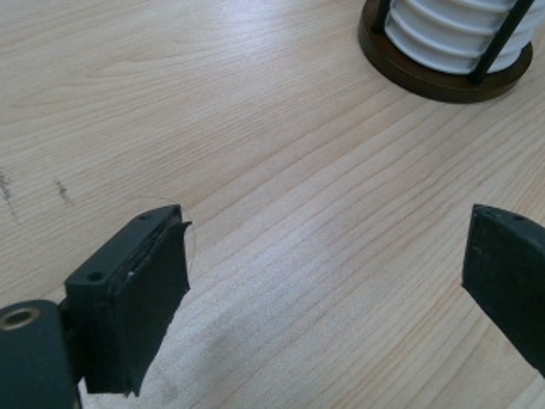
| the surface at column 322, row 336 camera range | 13.9 cm |
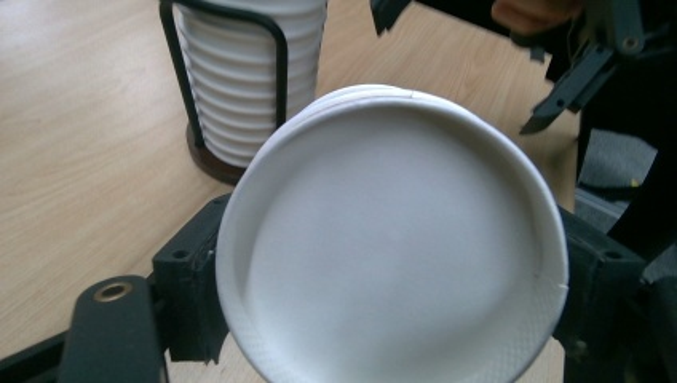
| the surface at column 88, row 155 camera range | 25.0 cm |
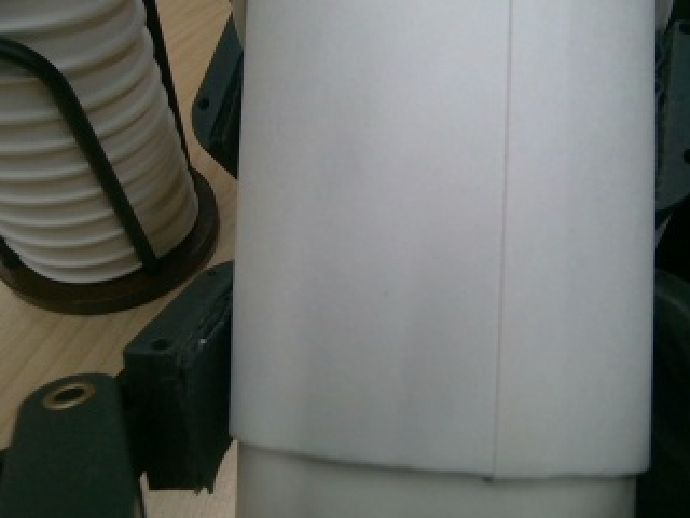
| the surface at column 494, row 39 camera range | 6.1 cm |
